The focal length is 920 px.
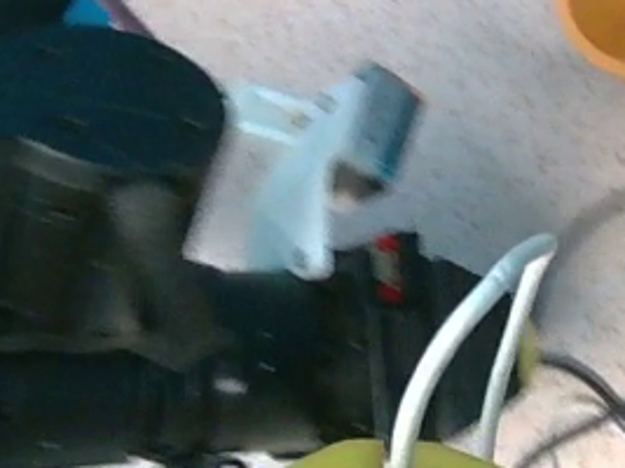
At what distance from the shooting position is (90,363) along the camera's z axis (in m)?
0.24

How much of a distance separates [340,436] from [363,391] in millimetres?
18

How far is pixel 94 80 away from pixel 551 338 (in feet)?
0.78

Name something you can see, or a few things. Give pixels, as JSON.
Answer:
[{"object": "white cable", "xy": [450, 342]}]

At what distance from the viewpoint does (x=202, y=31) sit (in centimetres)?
58.3

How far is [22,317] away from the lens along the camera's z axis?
215 mm

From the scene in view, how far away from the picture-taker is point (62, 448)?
0.24 metres

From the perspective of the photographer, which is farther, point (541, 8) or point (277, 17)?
point (277, 17)

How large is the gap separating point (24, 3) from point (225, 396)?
50.0 cm

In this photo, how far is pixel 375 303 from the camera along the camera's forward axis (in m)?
0.27

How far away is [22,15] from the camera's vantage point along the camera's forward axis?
2.213 feet

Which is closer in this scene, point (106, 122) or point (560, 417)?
point (106, 122)

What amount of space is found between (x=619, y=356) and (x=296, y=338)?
0.15 metres

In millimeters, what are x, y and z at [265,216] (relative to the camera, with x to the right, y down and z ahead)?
(-15, -6, 315)

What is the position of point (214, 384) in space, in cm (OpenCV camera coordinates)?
(-2.6, 4.1, 25.8)

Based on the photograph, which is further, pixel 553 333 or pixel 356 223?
pixel 356 223

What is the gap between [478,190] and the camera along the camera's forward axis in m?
0.42

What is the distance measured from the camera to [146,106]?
0.684ft
